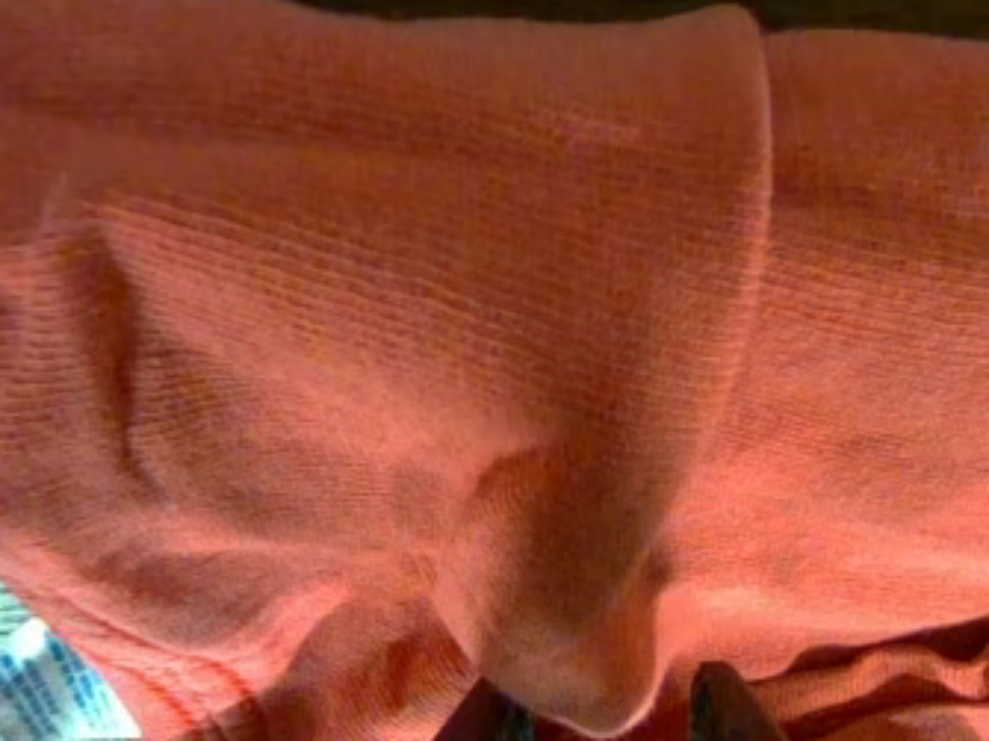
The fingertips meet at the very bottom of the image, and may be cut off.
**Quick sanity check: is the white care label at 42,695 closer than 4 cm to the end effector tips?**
no

